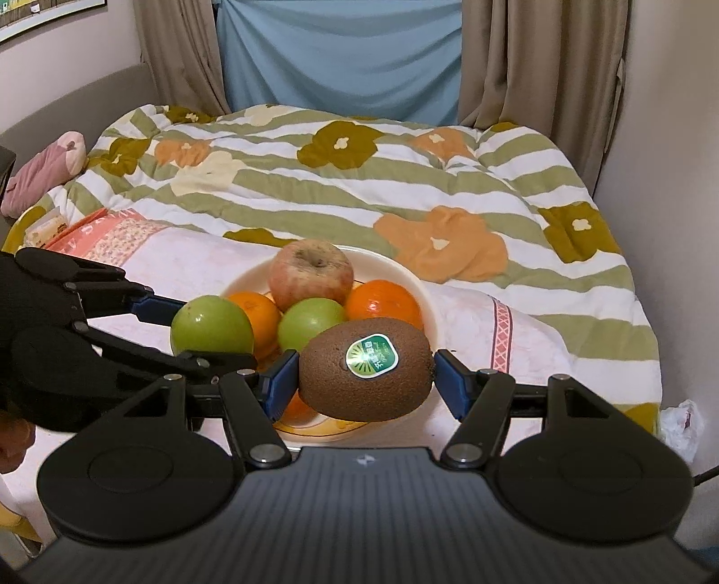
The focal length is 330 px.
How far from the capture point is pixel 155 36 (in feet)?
3.502

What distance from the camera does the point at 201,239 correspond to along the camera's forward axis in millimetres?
394

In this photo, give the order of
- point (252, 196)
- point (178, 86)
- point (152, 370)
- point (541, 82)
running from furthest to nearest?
point (178, 86) > point (541, 82) > point (252, 196) > point (152, 370)

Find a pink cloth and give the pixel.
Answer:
(45, 170)

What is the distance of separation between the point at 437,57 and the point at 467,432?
1.446m

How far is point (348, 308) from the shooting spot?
255 mm

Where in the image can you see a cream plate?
(418, 287)

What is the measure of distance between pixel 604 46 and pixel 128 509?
1.416 meters

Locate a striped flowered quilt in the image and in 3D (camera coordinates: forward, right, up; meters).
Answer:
[359, 179], at (0.805, -0.010, 0.247)

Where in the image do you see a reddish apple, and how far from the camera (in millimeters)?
(310,274), 249 millimeters

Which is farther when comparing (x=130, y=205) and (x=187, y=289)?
(x=130, y=205)

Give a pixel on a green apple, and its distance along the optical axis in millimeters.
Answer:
[310, 321], 214 millimeters

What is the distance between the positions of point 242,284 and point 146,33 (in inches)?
68.89

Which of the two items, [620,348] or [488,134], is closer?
[620,348]

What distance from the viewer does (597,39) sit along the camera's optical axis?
725mm

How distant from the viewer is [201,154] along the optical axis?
3.150 ft

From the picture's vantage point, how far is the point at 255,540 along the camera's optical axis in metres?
0.035

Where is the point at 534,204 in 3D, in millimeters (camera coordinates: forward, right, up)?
(799, 456, 202)

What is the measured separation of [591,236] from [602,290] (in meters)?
0.191

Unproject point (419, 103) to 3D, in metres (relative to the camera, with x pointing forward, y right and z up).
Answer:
(1.296, 0.238, 0.760)

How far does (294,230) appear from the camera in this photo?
27.32 inches

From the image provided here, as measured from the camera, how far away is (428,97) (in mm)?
1264

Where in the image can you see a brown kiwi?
(366, 373)
